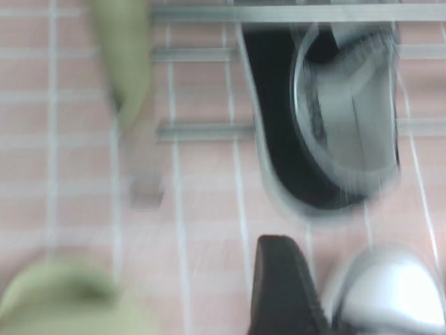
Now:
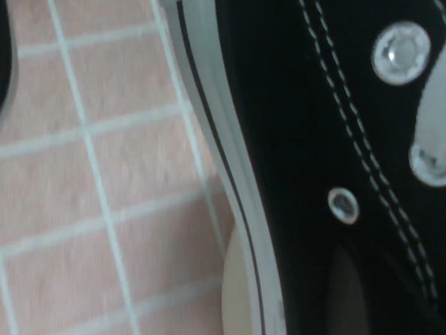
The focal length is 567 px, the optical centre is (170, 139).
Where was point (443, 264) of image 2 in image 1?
on the gripper
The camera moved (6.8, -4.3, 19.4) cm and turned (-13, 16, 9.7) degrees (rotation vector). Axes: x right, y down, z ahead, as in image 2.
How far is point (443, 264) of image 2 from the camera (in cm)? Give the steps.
In image 1: it moves with the camera, so can't triangulate
Depth ≈ 8.1 cm
